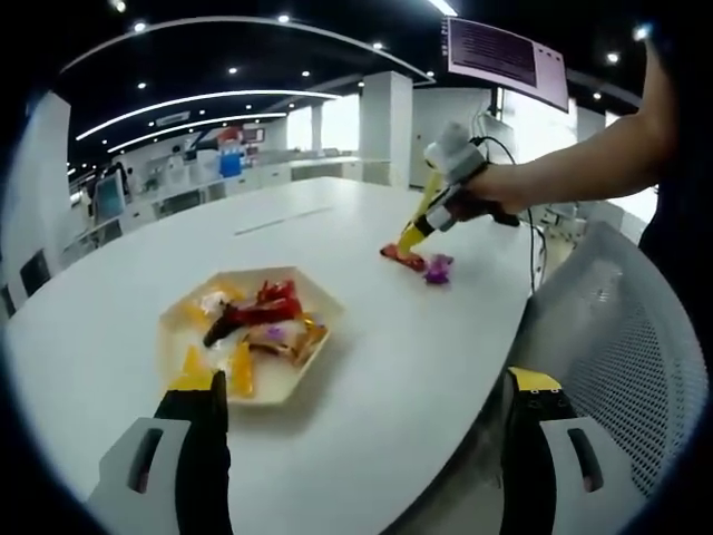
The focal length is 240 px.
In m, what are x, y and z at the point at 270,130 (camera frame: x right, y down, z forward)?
(-2.615, -3.919, 5.315)

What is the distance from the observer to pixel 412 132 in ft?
14.656

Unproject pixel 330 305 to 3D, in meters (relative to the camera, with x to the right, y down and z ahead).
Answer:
(-0.036, 0.036, 0.247)

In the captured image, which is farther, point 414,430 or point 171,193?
point 171,193

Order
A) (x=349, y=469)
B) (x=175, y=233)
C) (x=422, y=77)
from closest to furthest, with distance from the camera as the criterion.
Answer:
(x=349, y=469) → (x=175, y=233) → (x=422, y=77)

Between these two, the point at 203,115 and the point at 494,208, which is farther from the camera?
the point at 203,115

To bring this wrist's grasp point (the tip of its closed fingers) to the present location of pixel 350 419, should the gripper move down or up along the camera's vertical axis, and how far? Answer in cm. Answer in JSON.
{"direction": "down", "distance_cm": 6.5}

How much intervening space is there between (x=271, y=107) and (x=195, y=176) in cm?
491.5

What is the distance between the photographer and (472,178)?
275 mm

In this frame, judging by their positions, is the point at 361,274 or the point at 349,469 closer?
the point at 349,469

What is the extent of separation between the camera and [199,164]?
1777 mm

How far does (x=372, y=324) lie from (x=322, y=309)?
0.058 meters

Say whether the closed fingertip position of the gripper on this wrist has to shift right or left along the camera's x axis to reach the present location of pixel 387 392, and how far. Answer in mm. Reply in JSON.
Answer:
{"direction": "right", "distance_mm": 22}

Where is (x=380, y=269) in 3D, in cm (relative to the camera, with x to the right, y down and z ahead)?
(2.5, -0.5, 36.8)

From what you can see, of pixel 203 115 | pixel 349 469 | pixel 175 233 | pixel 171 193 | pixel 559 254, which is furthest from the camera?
pixel 203 115

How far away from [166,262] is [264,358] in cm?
40.3

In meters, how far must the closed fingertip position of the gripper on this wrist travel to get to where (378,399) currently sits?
0.078

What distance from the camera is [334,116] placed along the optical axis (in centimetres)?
483.6

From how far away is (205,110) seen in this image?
3928mm

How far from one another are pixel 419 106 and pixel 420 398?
555.3 centimetres

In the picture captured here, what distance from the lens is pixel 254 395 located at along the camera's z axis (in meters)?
0.165

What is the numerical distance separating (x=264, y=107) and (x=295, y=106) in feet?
2.943

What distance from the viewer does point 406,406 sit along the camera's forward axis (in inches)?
6.69

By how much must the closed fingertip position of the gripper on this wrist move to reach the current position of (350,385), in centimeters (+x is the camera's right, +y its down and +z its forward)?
(-1.0, 4.8, 6.5)

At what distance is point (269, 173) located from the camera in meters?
2.286

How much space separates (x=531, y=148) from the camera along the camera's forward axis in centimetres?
290.6

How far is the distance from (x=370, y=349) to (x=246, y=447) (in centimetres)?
15.1
